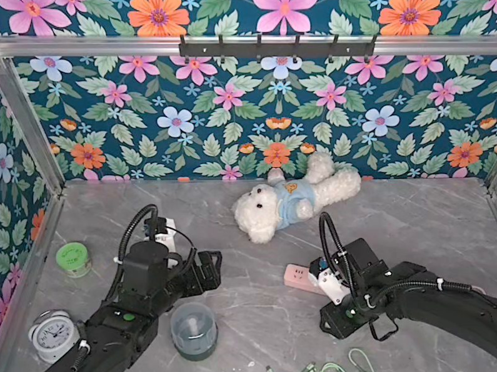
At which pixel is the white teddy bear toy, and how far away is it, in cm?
(261, 210), 106.2 cm
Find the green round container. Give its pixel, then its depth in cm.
(72, 257), 102.0 cm
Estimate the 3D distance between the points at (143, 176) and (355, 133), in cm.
57.4
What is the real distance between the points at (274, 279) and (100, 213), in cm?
47.8
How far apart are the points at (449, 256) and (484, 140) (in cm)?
33.0
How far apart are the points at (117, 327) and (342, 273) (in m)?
0.370
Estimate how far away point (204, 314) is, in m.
0.889
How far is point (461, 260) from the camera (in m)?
1.074
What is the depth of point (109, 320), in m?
0.625
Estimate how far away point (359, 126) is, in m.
1.133
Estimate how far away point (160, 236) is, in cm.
76.1
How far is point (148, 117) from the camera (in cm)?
110.9
